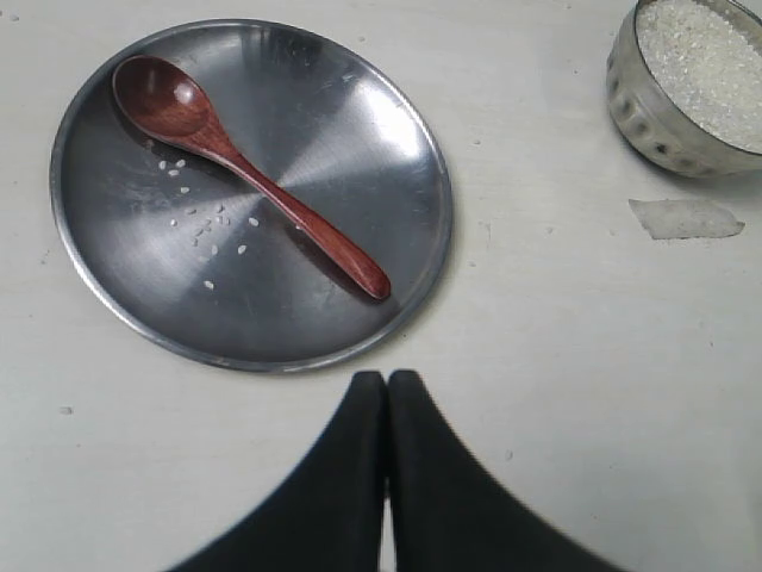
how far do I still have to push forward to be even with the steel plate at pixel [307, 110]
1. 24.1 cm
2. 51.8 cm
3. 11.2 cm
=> 1
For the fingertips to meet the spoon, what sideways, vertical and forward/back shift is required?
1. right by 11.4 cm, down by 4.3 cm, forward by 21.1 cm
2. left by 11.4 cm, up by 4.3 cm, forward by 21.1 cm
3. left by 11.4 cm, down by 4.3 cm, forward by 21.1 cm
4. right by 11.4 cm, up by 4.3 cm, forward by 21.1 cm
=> 2
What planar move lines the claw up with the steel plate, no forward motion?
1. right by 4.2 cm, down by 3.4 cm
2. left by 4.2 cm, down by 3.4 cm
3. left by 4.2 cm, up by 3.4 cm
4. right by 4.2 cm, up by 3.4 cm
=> 3
